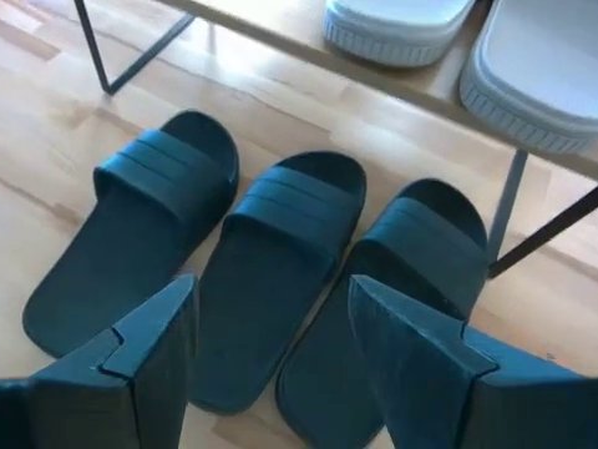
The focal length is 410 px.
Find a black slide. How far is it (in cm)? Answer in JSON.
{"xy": [166, 181], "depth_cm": 30.6}
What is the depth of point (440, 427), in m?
0.068
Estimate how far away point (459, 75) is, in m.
0.231
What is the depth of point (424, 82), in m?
0.233
